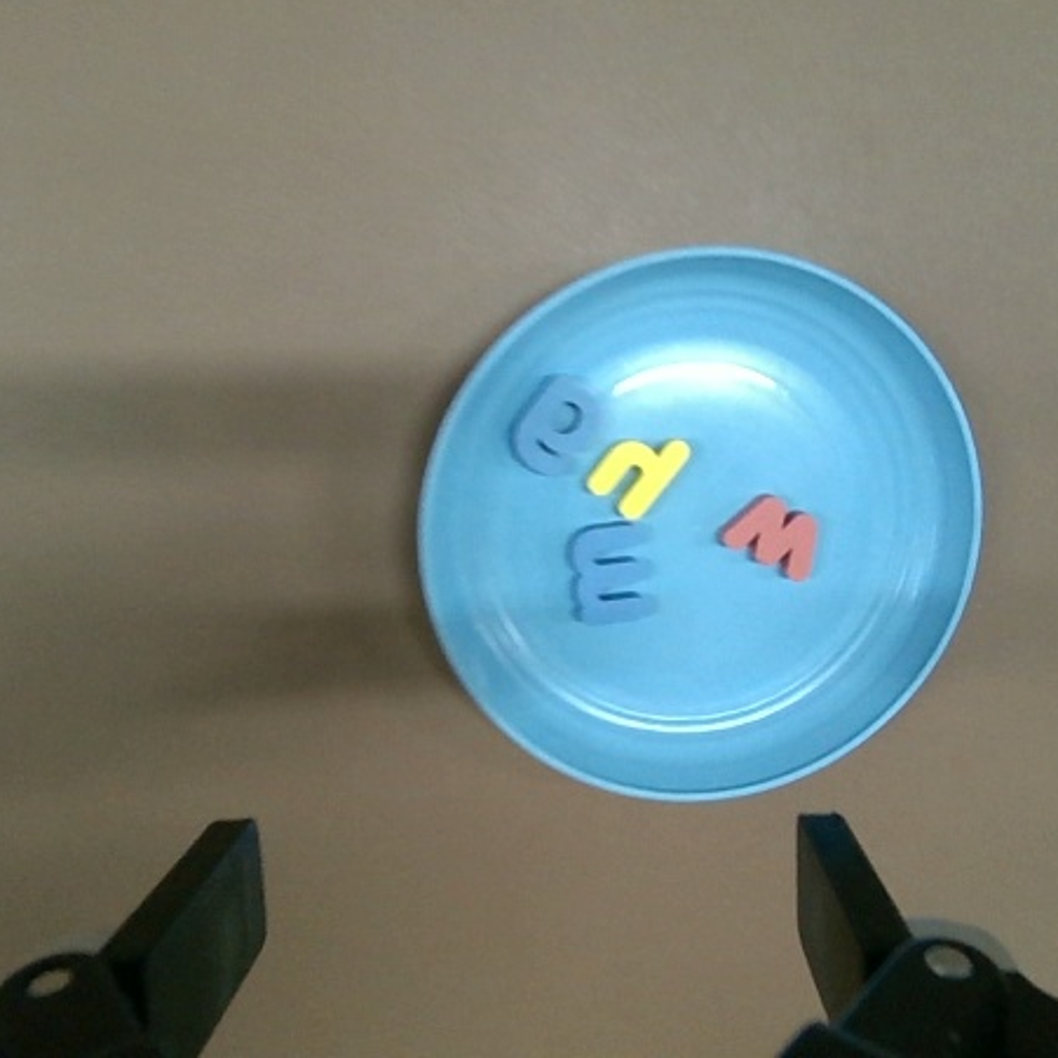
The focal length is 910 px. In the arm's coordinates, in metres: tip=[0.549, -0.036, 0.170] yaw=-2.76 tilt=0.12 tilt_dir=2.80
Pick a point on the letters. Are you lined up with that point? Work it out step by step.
Letters: pixel (648, 472)
Going straight down, the gripper lands at: (515, 577)
Offset right in the image: about 0.048 m
Offset up in the image: about 0.037 m
Image right, in the arm's axes = (cos(yaw), sin(yaw)) = (cos(-2.76), sin(-2.76)) = (-0.928, -0.372)
Image up, in the arm's axes = (-sin(yaw), cos(yaw)) = (0.372, -0.928)
Move = offset right * image right + offset up * image up = 0.048 * (-0.928, -0.372) + 0.037 * (0.372, -0.928) = (-0.031, -0.052) m
Goal = tip + move = (0.549, -0.036) + (-0.031, -0.052) = (0.518, -0.088) m
Distance to move = sqrt((-0.031)^2 + (-0.052)^2) = 0.061 m
Lined up (within 0.02 m)? 0.061 >= 0.02, so no
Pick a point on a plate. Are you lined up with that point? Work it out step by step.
Plate: pixel (866, 636)
Going straight down, the gripper lands at: (515, 577)
Offset right in the image: about 0.132 m
Offset up in the image: about -0.029 m
Image right, in the arm's axes = (cos(yaw), sin(yaw)) = (cos(-2.76), sin(-2.76)) = (-0.928, -0.372)
Image up, in the arm's axes = (-sin(yaw), cos(yaw)) = (0.372, -0.928)
Move = offset right * image right + offset up * image up = 0.132 * (-0.928, -0.372) + (-0.029) * (0.372, -0.928) = (-0.133, -0.022) m
Goal = tip + move = (0.549, -0.036) + (-0.133, -0.022) = (0.416, -0.058) m
Distance to move = sqrt((-0.133)^2 + (-0.022)^2) = 0.135 m
Lined up (within 0.02 m)? 0.135 >= 0.02, so no
